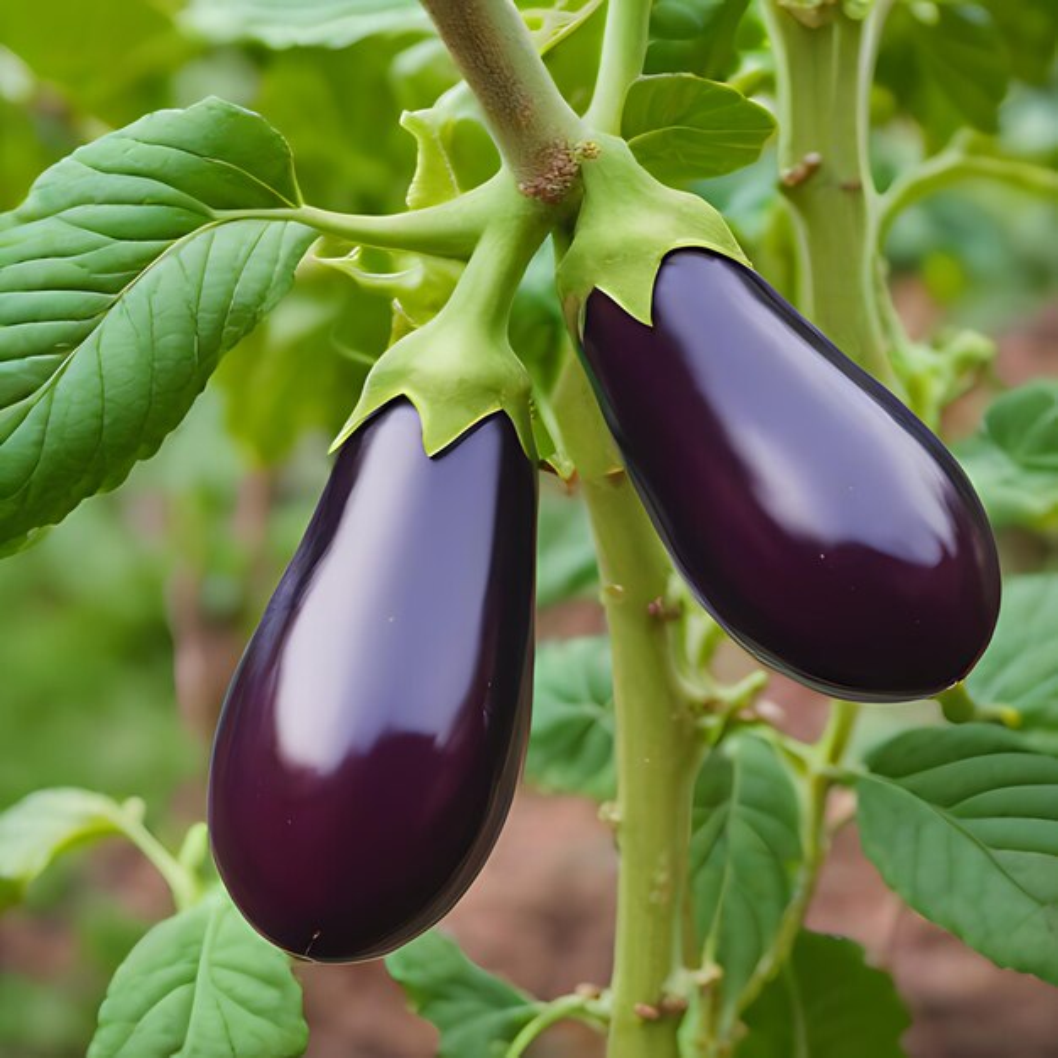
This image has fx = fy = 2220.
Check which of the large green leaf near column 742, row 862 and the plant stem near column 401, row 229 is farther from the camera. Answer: large green leaf
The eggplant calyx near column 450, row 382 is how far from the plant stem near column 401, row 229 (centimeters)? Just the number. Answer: 4.9
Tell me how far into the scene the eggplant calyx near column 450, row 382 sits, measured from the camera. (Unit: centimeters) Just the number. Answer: 53.4
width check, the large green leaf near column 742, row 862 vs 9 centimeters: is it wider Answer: No
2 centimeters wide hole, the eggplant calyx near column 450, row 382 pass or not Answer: No
